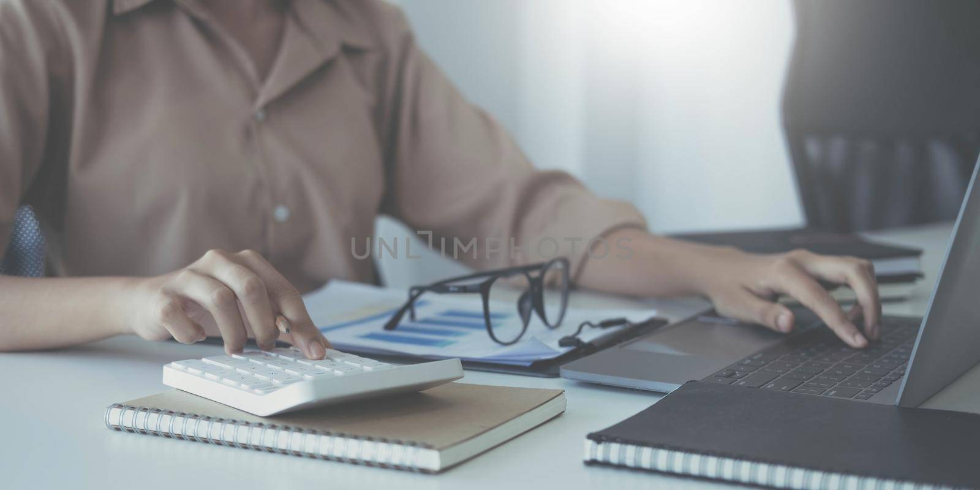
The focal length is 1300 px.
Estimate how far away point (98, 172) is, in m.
1.14
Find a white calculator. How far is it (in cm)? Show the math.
Position in the image: (299, 377)
Endpoints: (164, 380), (460, 377)
Apparent span = sqrt((460 - 164)^2 + (380 - 377)^2) = 296 px
Real span: about 16.2 cm
Distance = focal length * real span / apparent span = 1300 * 16.2 / 296 = 71.1 cm
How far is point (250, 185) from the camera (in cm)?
122.5
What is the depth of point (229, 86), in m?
1.22
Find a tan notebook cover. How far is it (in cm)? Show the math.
Position in the image: (385, 414)
Endpoints: (107, 414), (561, 411)
Apparent span = sqrt((561 - 107)^2 + (414 - 411)^2) = 454 px
Real span: about 24.2 cm
Distance = focal length * real span / apparent span = 1300 * 24.2 / 454 = 69.3 cm
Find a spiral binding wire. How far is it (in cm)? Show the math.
Position in the image: (307, 436)
Endpoints: (107, 416), (427, 471)
Apparent span = sqrt((427 - 107)^2 + (471 - 416)^2) = 325 px
Real span: about 16.4 cm
Distance = focal length * real span / apparent span = 1300 * 16.4 / 325 = 65.6 cm
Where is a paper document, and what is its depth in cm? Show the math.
Position in the image: (441, 324)
Endpoints: (312, 316), (653, 316)
Apparent span = 653 - 312 = 341 px
Real span: about 25.6 cm
Distance = focal length * real span / apparent span = 1300 * 25.6 / 341 = 97.6 cm
